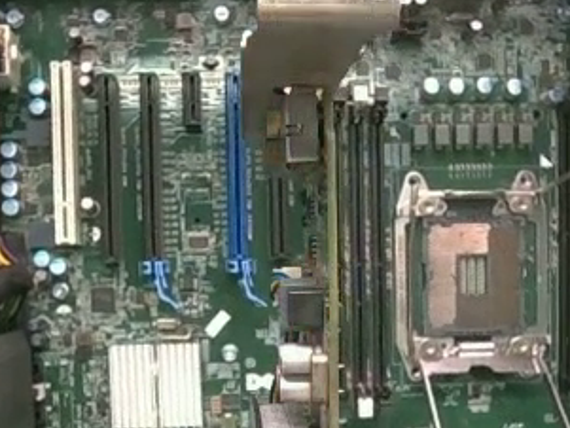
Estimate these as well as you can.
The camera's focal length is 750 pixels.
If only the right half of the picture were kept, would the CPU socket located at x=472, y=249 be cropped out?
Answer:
No
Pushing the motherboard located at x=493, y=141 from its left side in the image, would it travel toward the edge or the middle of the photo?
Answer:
The edge
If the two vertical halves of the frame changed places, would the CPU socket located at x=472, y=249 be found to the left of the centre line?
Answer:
Yes
